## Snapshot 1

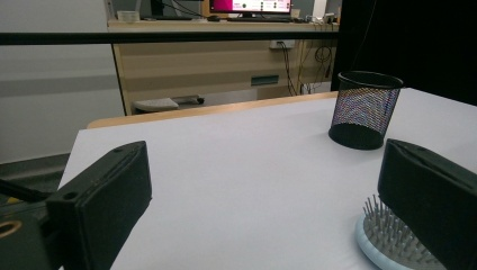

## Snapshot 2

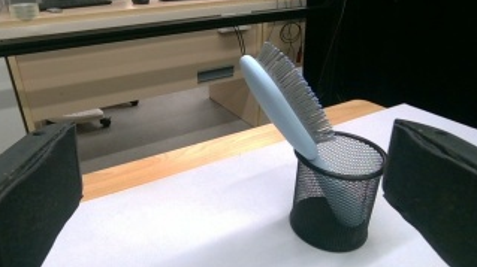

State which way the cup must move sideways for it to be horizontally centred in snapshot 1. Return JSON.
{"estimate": "left"}
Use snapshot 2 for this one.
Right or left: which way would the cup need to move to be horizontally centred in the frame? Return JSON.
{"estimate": "left"}
